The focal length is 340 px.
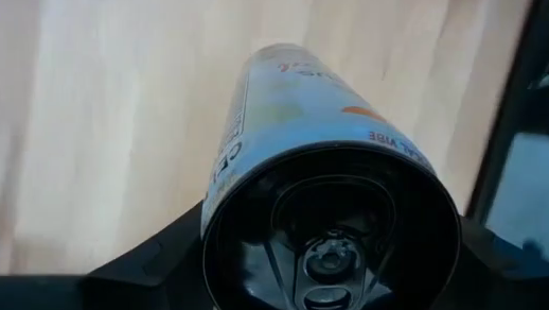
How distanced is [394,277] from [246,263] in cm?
3.4

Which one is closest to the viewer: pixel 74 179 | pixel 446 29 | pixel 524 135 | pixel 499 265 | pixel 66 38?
pixel 499 265

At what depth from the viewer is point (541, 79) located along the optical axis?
1.275ft

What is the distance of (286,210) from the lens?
73 mm

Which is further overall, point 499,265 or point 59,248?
point 59,248

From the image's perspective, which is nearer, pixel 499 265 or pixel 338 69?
pixel 499 265

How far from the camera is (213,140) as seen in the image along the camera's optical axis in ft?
1.144

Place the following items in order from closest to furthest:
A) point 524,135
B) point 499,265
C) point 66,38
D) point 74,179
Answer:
point 499,265
point 66,38
point 74,179
point 524,135

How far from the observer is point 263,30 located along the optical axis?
338 millimetres

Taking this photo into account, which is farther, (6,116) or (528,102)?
(528,102)

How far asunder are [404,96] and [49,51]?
0.357 meters

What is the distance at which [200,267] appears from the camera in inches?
2.95

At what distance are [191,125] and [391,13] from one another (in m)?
0.238

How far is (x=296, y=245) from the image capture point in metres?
0.074

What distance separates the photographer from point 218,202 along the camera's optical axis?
7.0cm

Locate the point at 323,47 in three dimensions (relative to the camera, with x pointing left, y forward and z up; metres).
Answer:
(-0.050, 0.350, 0.110)

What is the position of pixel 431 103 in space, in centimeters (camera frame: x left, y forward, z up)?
(-17.5, 38.0, 5.7)

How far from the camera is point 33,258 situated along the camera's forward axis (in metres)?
0.341

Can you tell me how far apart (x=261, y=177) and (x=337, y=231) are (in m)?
0.020

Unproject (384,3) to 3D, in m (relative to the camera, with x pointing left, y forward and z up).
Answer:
(-0.114, 0.352, 0.157)

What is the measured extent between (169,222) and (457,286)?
325mm

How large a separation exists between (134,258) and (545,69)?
478 mm

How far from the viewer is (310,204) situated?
0.073m
